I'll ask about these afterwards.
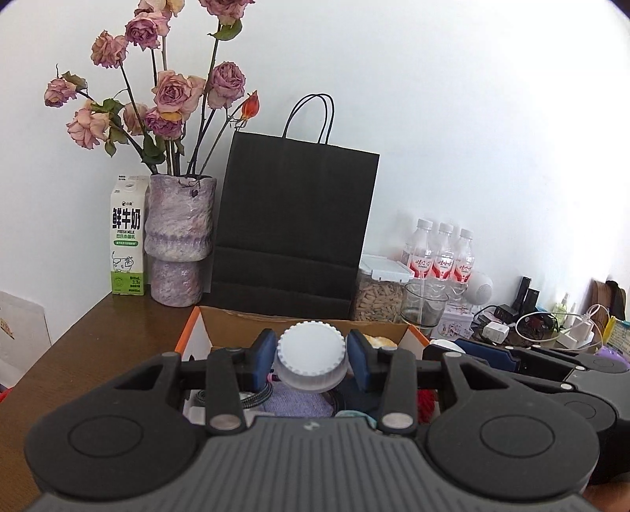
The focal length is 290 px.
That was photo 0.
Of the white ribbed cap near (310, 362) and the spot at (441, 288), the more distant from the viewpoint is the spot at (441, 288).
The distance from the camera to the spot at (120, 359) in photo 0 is 32.9 cm.
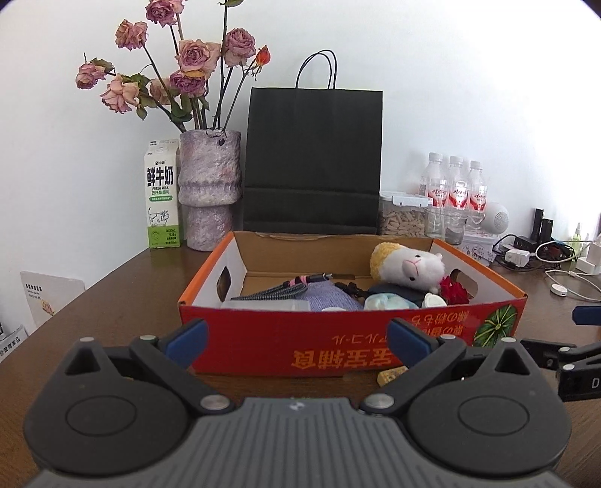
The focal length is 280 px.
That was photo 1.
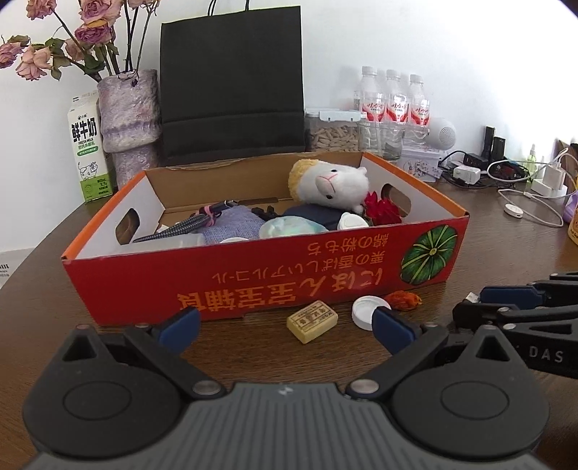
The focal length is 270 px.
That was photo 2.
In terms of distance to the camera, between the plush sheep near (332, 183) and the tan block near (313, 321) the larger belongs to the plush sheep.
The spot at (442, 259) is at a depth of 20.8 cm.
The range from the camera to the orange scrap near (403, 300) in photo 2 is 19.7 cm.
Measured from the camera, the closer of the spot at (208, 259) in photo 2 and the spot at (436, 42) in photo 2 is the spot at (208, 259) in photo 2.
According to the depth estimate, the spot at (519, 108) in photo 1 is 53.5 cm from the camera.
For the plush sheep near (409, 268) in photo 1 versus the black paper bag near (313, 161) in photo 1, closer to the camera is the plush sheep.
